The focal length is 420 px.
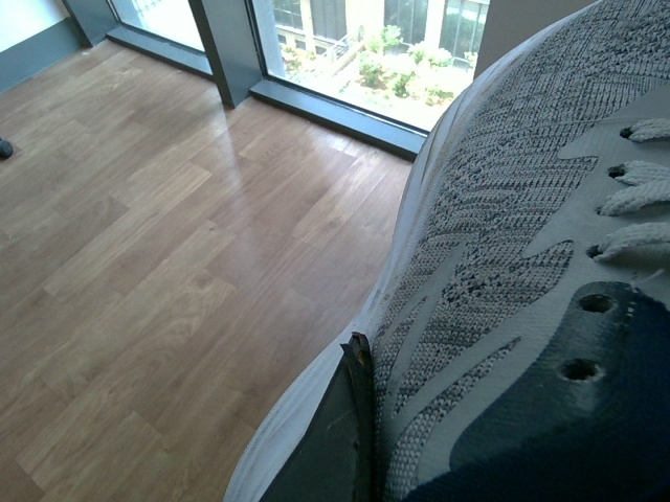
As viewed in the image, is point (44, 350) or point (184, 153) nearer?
point (44, 350)

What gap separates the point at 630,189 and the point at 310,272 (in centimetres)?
88.9

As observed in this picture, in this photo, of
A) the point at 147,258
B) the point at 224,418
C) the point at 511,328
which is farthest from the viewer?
the point at 147,258

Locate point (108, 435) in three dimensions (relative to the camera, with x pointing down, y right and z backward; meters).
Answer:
(0.333, -0.421, -0.771)

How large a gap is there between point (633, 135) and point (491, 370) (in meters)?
0.069

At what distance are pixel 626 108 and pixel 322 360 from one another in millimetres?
100

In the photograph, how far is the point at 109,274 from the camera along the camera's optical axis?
0.993m

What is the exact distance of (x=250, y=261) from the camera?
3.246 ft

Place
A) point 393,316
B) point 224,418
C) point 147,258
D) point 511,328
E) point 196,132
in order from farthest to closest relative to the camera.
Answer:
point 196,132 > point 147,258 > point 224,418 > point 393,316 > point 511,328

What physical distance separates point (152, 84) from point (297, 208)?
834mm

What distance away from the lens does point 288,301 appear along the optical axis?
918 millimetres

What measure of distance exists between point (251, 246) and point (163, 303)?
23.9cm

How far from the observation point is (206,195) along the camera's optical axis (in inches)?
44.47

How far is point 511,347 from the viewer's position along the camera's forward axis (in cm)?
6.6

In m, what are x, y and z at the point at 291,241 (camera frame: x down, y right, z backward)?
(-0.039, -0.104, -1.022)

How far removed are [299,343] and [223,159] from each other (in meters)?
0.633

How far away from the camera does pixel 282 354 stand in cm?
84.5

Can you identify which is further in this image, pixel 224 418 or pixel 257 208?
pixel 257 208

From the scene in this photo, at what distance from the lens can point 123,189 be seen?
1157mm

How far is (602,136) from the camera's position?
0.322 ft

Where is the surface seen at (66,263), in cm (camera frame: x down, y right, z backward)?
(1.5, -66.0, -102.0)

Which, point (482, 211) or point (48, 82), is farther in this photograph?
point (48, 82)

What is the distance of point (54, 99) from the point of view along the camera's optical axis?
56.92 inches
